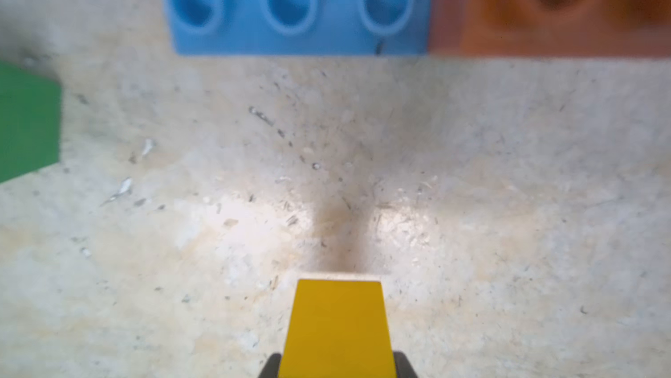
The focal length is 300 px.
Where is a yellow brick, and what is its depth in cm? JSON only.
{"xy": [337, 367], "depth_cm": 7.9}
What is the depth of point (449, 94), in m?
0.115
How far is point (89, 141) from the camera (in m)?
0.125
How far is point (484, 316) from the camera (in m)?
0.154
